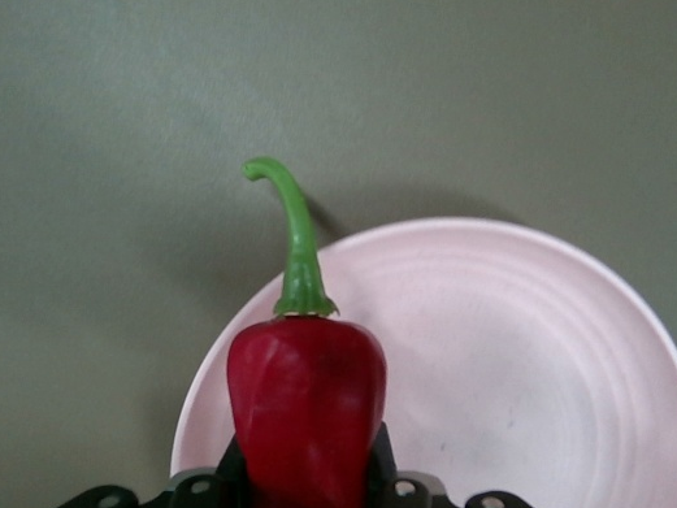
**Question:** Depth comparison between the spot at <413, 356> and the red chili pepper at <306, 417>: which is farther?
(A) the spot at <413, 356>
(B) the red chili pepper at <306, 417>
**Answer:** (A) the spot at <413, 356>

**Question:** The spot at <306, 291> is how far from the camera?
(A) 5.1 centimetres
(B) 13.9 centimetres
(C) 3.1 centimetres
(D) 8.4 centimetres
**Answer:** (B) 13.9 centimetres

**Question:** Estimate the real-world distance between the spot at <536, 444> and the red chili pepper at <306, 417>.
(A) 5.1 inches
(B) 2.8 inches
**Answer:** (A) 5.1 inches

